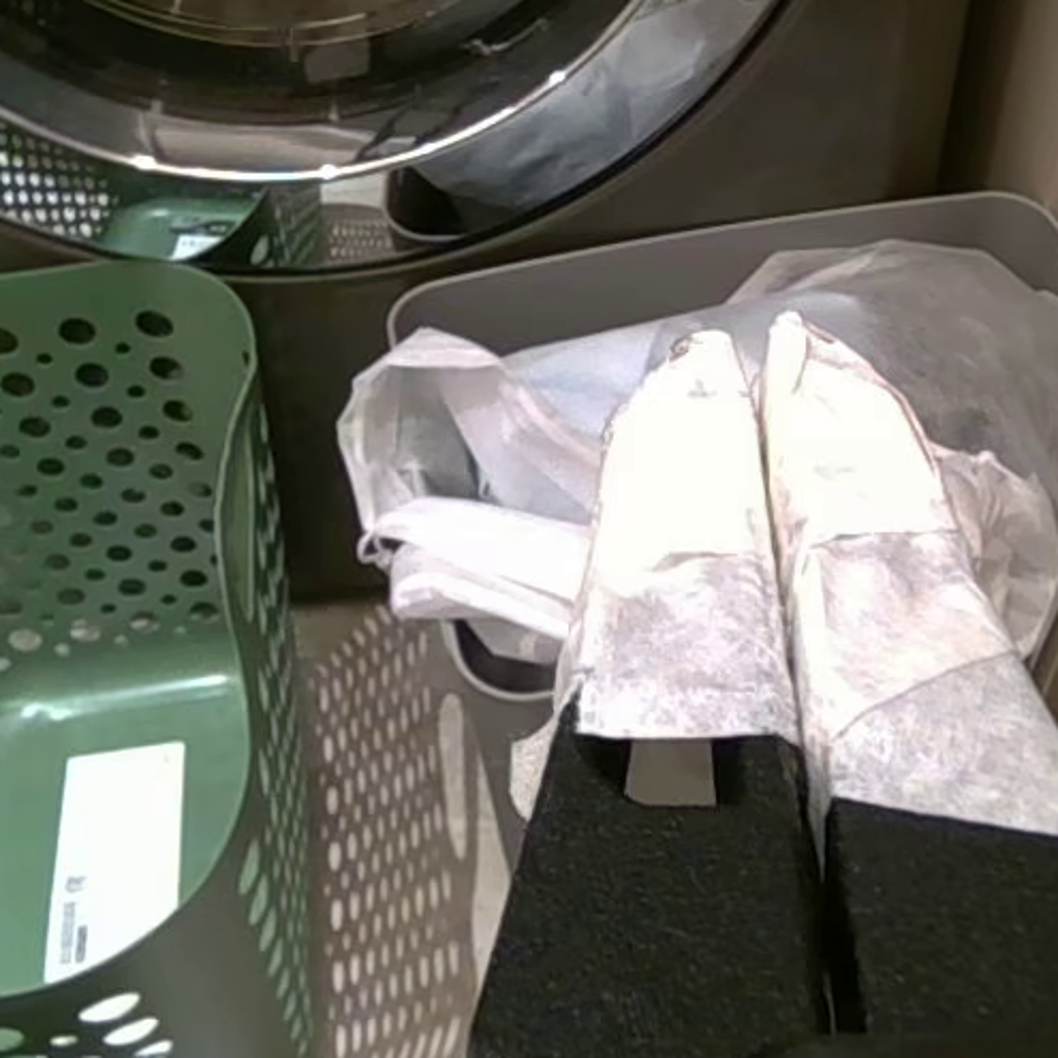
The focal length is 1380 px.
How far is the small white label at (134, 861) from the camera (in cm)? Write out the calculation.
True size ≈ 7.3 cm
Opposite edges: (56, 859), (180, 863)
Size in pixels = sqrt((180 - 56)^2 + (863 - 859)^2) = 124 px
Distance = focal length * true size / size in pixels = 1380 * 7.3 / 124 = 81.2 cm
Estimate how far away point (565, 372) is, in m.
0.612
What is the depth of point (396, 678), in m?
0.890
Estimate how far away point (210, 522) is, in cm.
81.9
